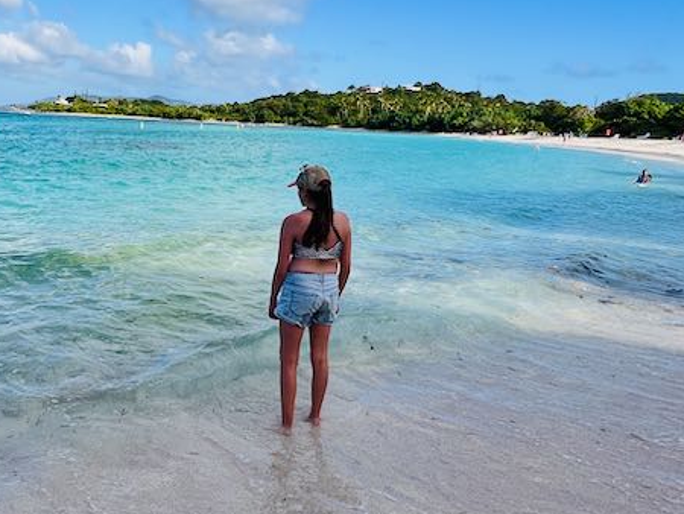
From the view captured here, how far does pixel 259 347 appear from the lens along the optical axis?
28.3ft

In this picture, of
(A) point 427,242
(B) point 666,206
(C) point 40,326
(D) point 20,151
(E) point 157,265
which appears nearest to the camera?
(C) point 40,326

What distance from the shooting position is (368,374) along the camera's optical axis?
26.0ft

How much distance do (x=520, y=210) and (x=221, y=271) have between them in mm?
19046

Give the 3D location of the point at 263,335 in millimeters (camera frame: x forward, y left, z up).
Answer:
(9217, 1122, -1070)

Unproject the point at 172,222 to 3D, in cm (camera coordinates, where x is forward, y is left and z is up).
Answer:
(1910, 501, 100)

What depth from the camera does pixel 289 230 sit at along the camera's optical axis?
592 cm

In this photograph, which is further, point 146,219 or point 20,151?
point 20,151

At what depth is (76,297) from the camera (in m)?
10.0

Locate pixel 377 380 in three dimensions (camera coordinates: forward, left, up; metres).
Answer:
(7.72, -0.33, -1.37)

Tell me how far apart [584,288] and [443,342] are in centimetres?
541

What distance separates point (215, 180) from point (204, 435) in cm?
3105

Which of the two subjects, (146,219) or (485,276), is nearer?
(485,276)

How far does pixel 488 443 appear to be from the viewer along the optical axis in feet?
20.5

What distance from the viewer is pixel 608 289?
1384 cm

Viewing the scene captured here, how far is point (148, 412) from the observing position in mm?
6294

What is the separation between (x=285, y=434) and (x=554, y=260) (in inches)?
471

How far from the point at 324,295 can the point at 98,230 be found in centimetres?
1228

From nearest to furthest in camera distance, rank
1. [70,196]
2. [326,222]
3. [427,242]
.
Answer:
[326,222]
[427,242]
[70,196]

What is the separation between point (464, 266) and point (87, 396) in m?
10.3

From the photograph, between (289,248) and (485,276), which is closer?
(289,248)

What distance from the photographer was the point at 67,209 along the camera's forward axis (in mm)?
19944

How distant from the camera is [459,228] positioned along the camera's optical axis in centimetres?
2220
